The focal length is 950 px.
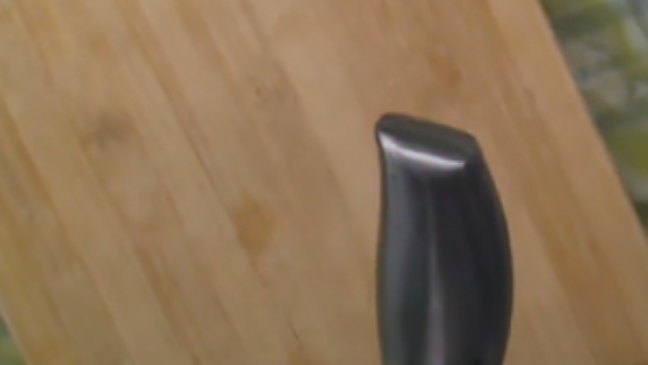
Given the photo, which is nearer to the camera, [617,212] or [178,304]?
[617,212]

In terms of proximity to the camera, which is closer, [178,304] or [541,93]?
[541,93]

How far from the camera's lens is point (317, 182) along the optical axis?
0.365m

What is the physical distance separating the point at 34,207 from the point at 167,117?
61 millimetres

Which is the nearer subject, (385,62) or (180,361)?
(385,62)

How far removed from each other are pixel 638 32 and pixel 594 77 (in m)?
0.024

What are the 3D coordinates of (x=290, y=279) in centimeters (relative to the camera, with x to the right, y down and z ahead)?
(-1.2, 3.7, 37.1)

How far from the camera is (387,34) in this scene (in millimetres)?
356

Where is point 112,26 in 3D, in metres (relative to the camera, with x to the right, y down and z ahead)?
(-0.078, -0.059, 0.369)

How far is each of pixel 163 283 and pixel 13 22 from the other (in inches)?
4.42

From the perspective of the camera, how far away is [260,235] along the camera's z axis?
14.59 inches

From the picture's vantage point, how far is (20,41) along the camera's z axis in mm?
375

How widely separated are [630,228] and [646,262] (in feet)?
0.048

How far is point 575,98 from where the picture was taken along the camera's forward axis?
35.0 cm

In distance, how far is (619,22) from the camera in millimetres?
360

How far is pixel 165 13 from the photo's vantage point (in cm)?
36.6

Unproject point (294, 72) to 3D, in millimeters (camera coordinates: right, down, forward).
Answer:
(-11, -41, 362)

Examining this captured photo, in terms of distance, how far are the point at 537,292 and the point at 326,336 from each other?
3.25 inches

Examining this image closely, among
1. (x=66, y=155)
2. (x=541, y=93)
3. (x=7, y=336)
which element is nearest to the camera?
(x=541, y=93)

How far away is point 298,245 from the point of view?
0.369m

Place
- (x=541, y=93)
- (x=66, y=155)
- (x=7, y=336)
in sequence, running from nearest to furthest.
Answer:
(x=541, y=93) → (x=66, y=155) → (x=7, y=336)

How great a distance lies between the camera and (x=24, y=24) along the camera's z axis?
1.227 ft

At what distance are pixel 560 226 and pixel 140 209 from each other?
0.523 feet
